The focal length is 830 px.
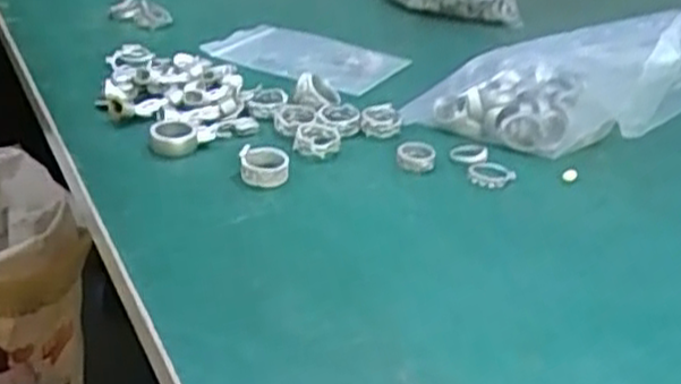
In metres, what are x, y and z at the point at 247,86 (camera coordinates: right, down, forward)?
(-0.057, -0.065, 0.508)

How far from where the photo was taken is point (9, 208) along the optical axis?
803 millimetres

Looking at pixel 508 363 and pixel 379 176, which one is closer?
pixel 508 363

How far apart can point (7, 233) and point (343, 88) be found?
438 mm

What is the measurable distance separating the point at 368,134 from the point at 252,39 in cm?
15.8

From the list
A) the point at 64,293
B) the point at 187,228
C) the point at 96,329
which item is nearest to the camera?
the point at 187,228

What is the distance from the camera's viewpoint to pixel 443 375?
1.030 ft

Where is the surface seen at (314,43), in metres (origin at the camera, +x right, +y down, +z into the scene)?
(-0.019, -0.108, 0.604)

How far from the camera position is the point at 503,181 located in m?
0.448

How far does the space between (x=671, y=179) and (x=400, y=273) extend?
186 mm

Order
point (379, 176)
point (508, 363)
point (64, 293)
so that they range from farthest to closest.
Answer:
point (64, 293) → point (379, 176) → point (508, 363)

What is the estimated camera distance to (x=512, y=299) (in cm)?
35.9

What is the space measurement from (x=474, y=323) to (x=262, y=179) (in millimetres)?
137

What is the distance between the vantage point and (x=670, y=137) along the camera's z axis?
0.495m

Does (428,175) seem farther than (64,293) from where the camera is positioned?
No

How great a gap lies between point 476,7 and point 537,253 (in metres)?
0.329

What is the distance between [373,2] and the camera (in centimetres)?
73.8

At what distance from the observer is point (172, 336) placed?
0.317 metres

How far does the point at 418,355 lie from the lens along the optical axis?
1.048ft

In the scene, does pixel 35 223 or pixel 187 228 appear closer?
pixel 187 228

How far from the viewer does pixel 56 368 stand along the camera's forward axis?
719 mm

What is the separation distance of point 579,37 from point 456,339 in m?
0.248

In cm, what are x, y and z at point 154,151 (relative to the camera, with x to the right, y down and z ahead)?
(-9.9, -2.2, 44.1)
